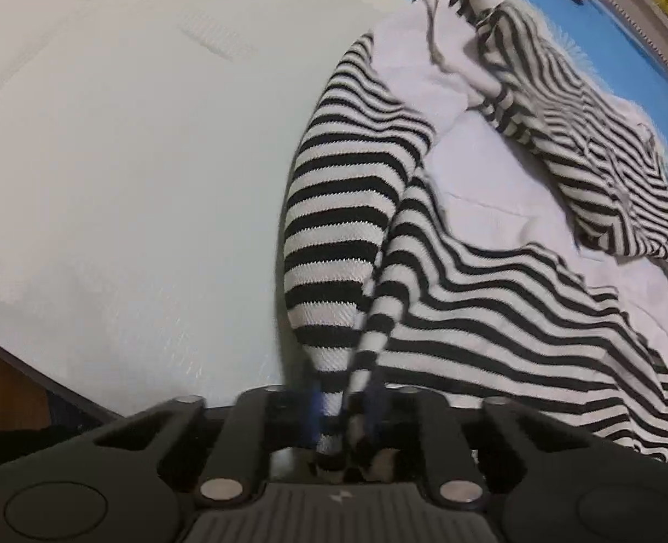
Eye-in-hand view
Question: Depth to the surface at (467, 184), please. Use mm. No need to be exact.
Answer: 255

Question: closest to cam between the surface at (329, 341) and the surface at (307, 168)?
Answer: surface at (329, 341)

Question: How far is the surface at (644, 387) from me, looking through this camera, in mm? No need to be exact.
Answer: 249

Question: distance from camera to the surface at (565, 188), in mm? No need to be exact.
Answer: 276

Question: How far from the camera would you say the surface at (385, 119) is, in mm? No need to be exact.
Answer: 218

